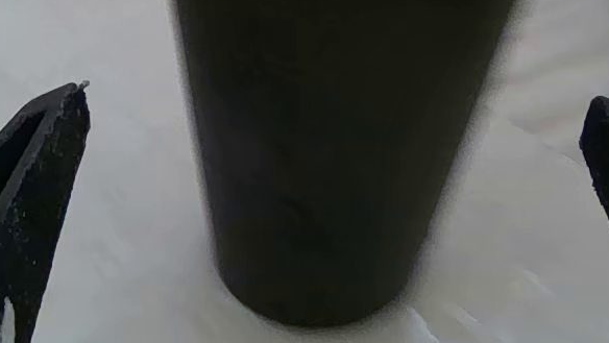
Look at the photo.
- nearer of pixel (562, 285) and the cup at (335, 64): the cup at (335, 64)
